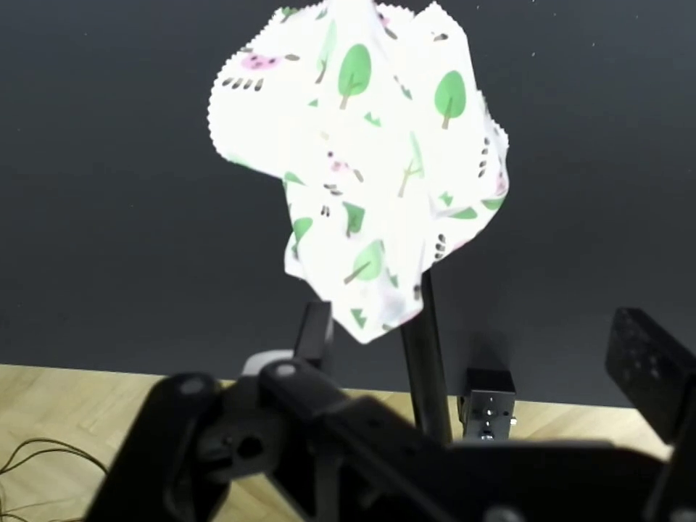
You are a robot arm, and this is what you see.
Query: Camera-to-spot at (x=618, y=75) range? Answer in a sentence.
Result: The spot at (x=618, y=75) sits about 411 mm away.
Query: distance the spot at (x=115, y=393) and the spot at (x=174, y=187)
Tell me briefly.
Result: About 1322 mm.
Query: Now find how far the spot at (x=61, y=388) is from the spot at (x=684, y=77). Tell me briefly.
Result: 1732 mm
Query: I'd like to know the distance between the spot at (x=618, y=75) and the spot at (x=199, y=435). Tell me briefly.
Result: 433 mm or so.
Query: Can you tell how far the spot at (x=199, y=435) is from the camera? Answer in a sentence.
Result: I'd estimate 98 mm.
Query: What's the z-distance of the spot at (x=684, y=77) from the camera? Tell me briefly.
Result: Around 406 mm.
